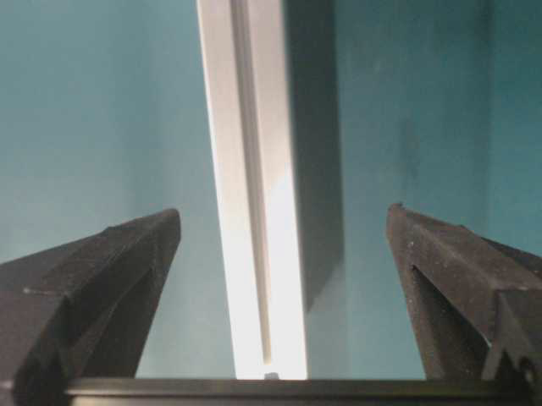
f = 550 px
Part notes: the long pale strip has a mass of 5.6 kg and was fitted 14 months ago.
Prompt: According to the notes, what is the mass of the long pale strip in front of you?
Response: The notes give its mass as 5.6 kg.

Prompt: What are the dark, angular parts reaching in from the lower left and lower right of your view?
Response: Your gripper's fingers

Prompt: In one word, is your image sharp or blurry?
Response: Blurry

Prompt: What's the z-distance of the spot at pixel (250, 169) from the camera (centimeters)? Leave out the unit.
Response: 20.5

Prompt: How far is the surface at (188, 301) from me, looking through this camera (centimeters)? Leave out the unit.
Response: 27.7

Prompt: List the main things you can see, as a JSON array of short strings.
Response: ["long white strip with a groove", "teal surface", "two dark gripper fingers", "dark bar along the bottom edge"]

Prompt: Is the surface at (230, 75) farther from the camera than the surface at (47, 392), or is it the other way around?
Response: surface at (230, 75)

